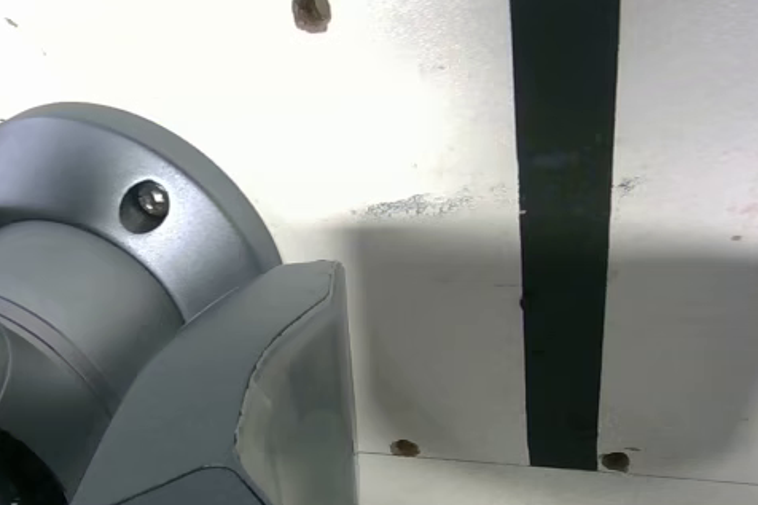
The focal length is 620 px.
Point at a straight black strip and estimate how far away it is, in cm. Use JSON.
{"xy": [566, 182], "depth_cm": 13.9}
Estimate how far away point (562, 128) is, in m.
0.132
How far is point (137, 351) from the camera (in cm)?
14.8
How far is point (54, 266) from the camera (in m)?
0.144
